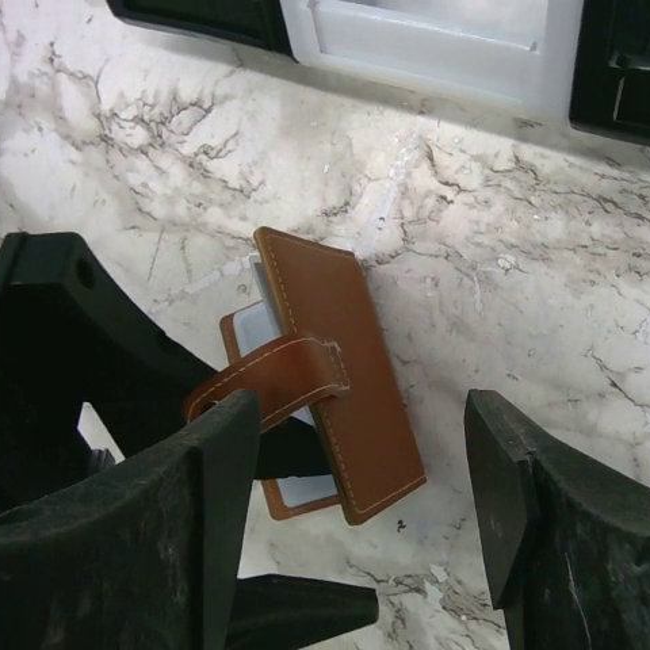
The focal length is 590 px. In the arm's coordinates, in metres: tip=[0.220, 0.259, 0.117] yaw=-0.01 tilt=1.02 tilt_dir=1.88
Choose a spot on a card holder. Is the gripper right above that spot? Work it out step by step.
Card holder: pixel (320, 371)
Going straight down, the gripper lands at: (485, 387)
Error right in the image ≈ -0.022 m
Error up in the image ≈ 0.008 m
Image right, in the arm's axes = (cos(yaw), sin(yaw)) = (cos(-0.01), sin(-0.01)) = (1.000, -0.010)
Image up, in the arm's axes = (-sin(yaw), cos(yaw)) = (0.010, 1.000)
Move = error right × image right + error up × image up = -0.022 × (1.000, -0.010) + 0.008 × (0.010, 1.000) = (-0.022, 0.008) m
Goal = tip + move = (0.220, 0.259) + (-0.022, 0.008) = (0.198, 0.267) m
Length of the move = √((-0.022)² + 0.008²) = 0.023 m
Lined up (within 0.02 m)? 0.023 ≥ 0.02, so no
